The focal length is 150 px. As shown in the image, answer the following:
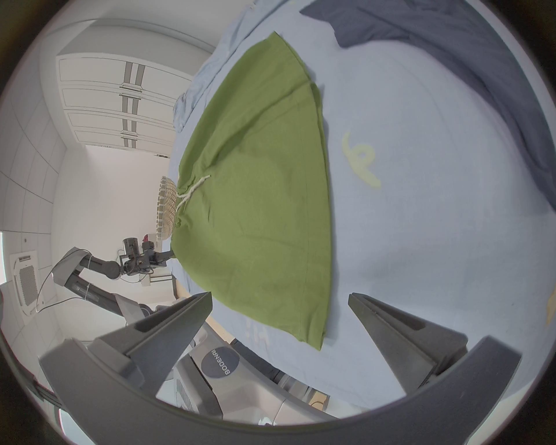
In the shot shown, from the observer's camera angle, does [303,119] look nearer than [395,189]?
No

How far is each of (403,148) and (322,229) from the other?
0.087 metres

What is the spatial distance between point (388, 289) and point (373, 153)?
0.324 feet

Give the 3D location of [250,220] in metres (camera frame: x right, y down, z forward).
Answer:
(-0.035, -0.002, 0.188)

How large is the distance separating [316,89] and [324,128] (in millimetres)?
53

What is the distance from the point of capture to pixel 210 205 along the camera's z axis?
0.275 m

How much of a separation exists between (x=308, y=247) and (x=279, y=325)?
8.7 centimetres

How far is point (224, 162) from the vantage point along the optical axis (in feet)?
0.795

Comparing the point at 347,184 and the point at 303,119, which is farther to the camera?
the point at 303,119

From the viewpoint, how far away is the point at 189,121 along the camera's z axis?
66.4 centimetres

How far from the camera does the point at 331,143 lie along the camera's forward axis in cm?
11.9

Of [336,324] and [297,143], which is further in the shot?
[297,143]

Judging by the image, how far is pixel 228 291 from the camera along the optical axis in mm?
190

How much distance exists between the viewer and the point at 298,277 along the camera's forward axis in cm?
13.0

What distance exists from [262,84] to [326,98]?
5.36 inches

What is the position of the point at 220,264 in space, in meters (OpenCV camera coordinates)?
(-0.092, 0.068, 0.229)

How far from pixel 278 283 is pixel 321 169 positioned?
0.376ft

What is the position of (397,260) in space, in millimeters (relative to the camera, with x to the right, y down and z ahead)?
(80, 25, 81)

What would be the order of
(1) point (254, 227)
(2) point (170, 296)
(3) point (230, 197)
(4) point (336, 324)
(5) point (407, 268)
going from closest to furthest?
1. (5) point (407, 268)
2. (4) point (336, 324)
3. (1) point (254, 227)
4. (3) point (230, 197)
5. (2) point (170, 296)

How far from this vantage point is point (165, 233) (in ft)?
1.629

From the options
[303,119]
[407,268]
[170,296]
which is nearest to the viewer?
[407,268]

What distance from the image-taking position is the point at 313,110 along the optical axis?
4.81 inches

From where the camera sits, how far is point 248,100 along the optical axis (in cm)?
20.1
